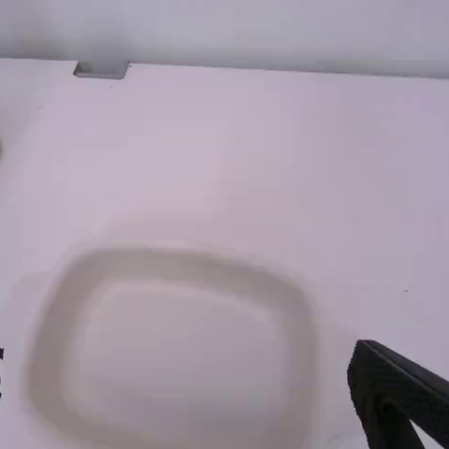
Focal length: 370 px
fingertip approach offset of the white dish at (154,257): 17 cm
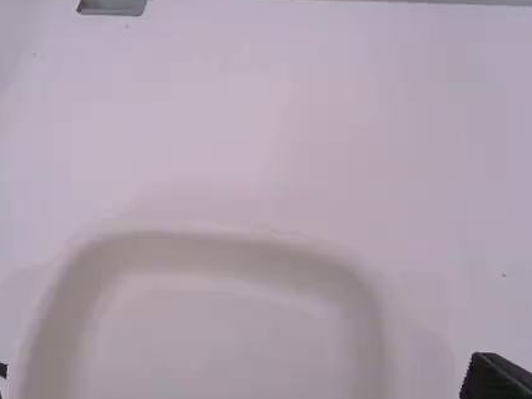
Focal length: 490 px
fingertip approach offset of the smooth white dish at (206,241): 18 cm
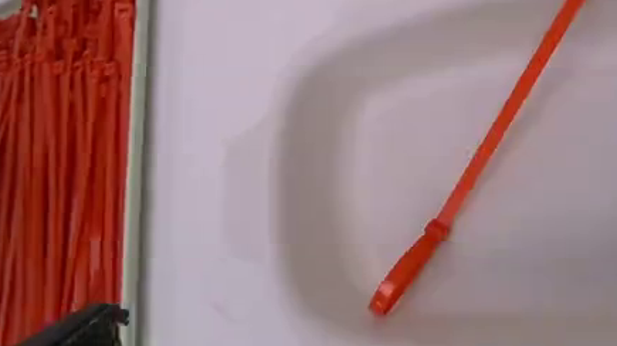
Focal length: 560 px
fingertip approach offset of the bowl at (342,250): 14 cm
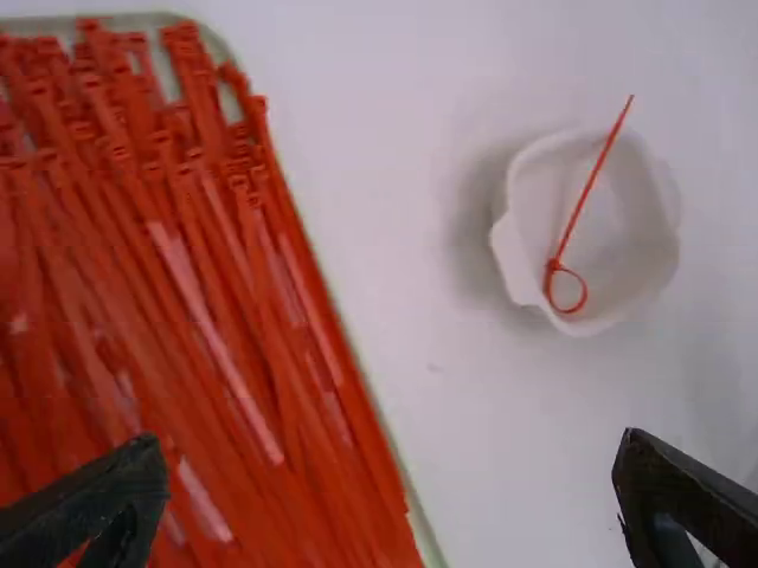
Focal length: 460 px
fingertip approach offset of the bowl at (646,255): 31 cm
